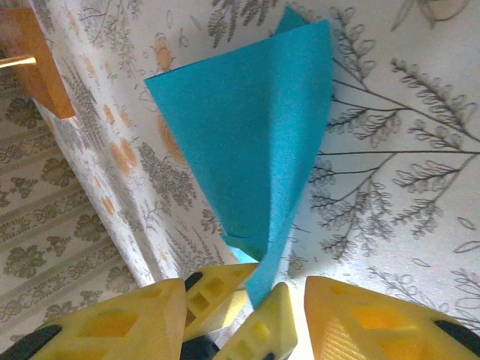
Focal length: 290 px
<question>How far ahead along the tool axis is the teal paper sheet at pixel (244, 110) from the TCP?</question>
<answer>53 mm.</answer>
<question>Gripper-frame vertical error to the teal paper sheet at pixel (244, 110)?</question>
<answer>Up 46 mm.</answer>
